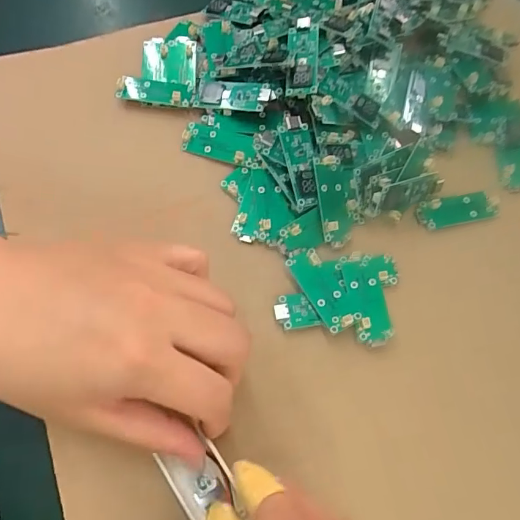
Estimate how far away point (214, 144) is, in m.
0.276
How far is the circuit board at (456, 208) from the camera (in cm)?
27.2
